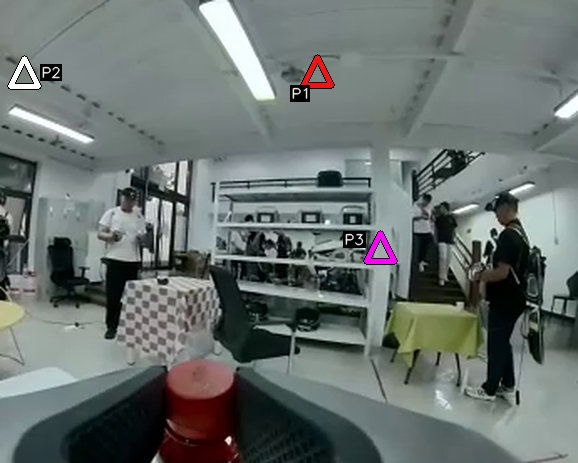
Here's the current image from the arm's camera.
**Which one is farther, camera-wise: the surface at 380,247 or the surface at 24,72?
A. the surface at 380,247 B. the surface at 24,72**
A

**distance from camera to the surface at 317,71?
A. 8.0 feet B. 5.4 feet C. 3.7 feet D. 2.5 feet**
A

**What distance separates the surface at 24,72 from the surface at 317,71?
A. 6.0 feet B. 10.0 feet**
B

